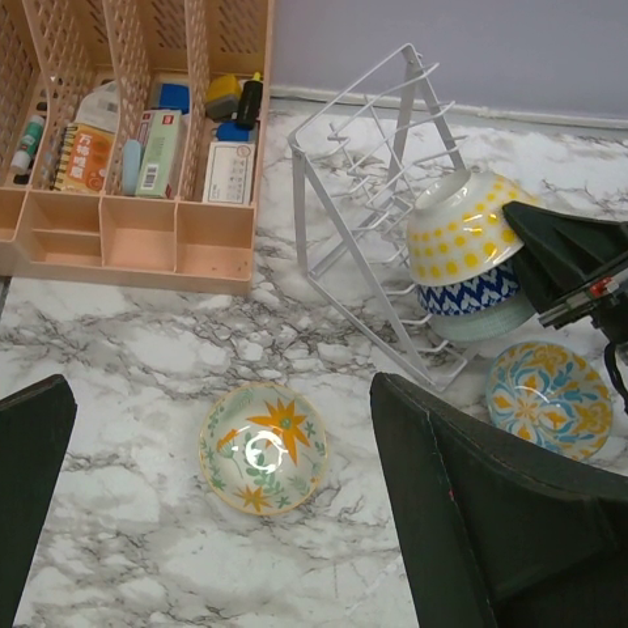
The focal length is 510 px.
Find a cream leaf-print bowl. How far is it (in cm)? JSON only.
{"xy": [264, 446], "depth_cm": 52.2}
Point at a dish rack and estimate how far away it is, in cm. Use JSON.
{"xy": [301, 209], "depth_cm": 48.8}
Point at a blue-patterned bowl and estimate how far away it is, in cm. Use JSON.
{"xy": [471, 291], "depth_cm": 44.3}
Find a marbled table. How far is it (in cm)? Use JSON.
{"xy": [124, 353], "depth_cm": 56.8}
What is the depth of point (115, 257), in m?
0.580
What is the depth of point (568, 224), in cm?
38.4
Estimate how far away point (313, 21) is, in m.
0.614
